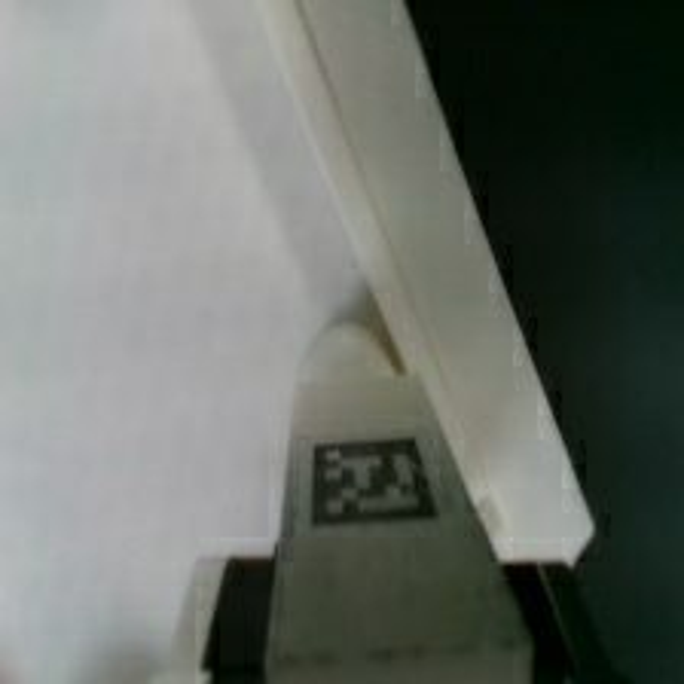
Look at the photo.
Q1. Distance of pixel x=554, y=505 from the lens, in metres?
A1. 0.134

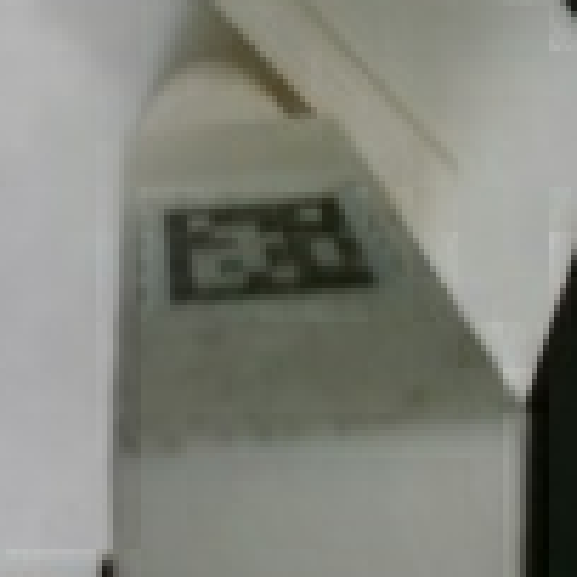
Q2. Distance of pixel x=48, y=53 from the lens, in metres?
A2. 0.152

